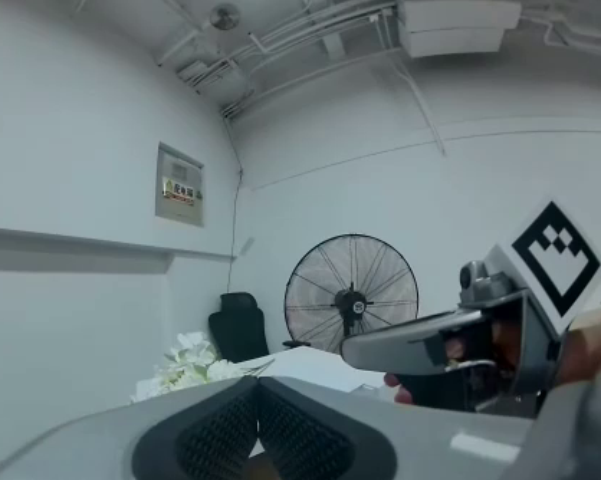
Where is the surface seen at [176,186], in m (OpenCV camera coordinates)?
(-0.859, -0.409, 1.375)

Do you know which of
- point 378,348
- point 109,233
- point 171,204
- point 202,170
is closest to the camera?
point 378,348

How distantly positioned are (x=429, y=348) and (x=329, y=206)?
1.730 meters

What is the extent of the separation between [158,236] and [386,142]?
1.820 metres

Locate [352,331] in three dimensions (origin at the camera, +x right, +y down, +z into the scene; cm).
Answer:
(32.2, 52.6, 121.4)

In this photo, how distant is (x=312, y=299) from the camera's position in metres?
1.175

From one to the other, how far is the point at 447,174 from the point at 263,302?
71.16 inches

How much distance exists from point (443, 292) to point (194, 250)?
1.797m

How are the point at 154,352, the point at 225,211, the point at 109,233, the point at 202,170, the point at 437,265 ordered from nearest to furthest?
the point at 109,233 → the point at 154,352 → the point at 437,265 → the point at 202,170 → the point at 225,211

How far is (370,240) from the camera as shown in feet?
3.966

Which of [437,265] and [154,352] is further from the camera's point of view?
[437,265]

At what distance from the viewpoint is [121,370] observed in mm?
804

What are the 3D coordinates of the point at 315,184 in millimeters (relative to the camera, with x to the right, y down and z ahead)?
(132, -469, 1869)

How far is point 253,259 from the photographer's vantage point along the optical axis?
76.28 inches

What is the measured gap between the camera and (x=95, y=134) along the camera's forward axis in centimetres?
81.3

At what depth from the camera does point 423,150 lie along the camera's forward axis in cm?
162.7

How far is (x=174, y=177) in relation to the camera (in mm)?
1374

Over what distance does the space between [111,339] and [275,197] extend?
166.9cm

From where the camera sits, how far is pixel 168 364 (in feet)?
0.791

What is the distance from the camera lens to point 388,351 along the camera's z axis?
0.131 metres

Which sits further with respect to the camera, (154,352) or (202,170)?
(202,170)

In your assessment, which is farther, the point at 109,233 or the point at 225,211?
the point at 225,211

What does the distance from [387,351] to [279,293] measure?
1736mm
